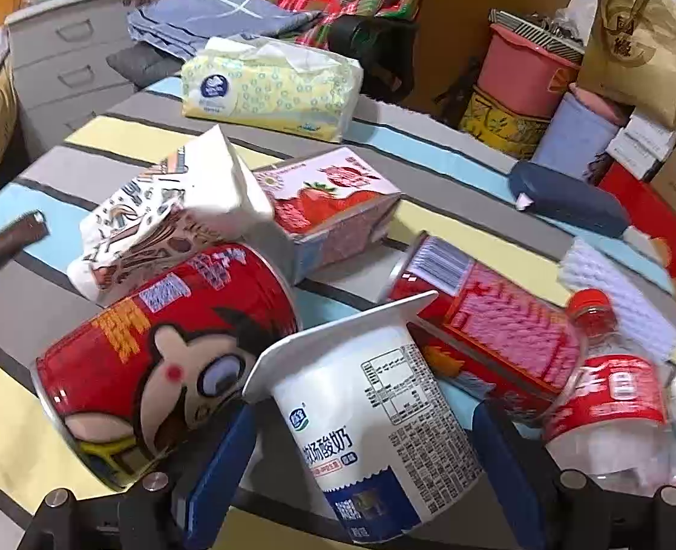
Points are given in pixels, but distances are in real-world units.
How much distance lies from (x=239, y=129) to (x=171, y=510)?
261mm

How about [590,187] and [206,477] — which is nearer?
[206,477]

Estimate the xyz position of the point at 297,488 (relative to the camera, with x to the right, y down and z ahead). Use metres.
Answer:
(-0.015, 0.074, 0.114)

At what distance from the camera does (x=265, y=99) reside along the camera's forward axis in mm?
248

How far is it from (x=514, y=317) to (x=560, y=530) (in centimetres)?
8.7

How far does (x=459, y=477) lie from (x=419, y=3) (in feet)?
3.034

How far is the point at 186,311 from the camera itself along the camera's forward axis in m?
0.101

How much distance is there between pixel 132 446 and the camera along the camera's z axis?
82 millimetres

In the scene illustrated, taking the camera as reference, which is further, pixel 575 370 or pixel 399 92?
pixel 399 92

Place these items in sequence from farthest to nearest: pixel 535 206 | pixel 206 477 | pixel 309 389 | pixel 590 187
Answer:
pixel 590 187 → pixel 535 206 → pixel 309 389 → pixel 206 477

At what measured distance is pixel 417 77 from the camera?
869 mm

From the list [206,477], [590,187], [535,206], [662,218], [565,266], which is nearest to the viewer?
[206,477]

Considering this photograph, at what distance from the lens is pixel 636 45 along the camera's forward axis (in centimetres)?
48.7

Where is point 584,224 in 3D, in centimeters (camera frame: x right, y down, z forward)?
(22.2, -5.1, 28.2)

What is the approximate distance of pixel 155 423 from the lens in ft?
0.288

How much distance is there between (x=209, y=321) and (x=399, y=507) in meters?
0.074

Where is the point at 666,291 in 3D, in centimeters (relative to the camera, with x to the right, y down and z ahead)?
(33.1, 0.9, 26.7)

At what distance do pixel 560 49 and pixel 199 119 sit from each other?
86.4 centimetres

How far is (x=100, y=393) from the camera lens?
0.259 feet

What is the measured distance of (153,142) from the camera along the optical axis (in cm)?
23.6

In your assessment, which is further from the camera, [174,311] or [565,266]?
[565,266]

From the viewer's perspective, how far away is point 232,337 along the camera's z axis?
4.11 inches

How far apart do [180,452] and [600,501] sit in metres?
0.098
